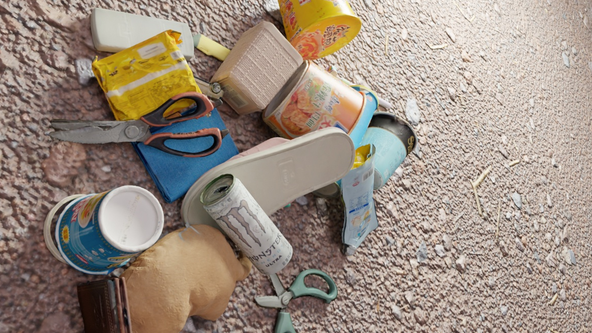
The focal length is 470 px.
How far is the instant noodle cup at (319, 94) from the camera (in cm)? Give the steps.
Edge pixels: (280, 89), (349, 132)
Actual size across the line of sight ≈ 13.3 cm
Apparent size = √((349 - 280)² + (132 - 89)²) = 81 px
Distance = focal length · actual size / apparent size = 470 · 13.3 / 81 = 77.2 cm
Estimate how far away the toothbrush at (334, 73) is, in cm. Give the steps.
Edge pixels: (329, 65), (391, 108)
Actual size across the line of sight ≈ 15.5 cm
Apparent size = √((391 - 329)² + (108 - 65)²) = 75 px
Distance = focal length · actual size / apparent size = 470 · 15.5 / 75 = 97.1 cm
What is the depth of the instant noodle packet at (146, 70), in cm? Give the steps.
Edge pixels: (104, 94), (187, 61)
Actual size across the line of sight ≈ 11.9 cm
Apparent size = √((187 - 104)² + (94 - 61)²) = 89 px
Distance = focal length · actual size / apparent size = 470 · 11.9 / 89 = 62.8 cm
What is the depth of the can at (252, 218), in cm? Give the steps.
Edge pixels: (211, 180), (284, 268)
Actual size across the line of sight ≈ 15.2 cm
Apparent size = √((284 - 211)² + (268 - 180)²) = 114 px
Distance = focal length · actual size / apparent size = 470 · 15.2 / 114 = 62.7 cm
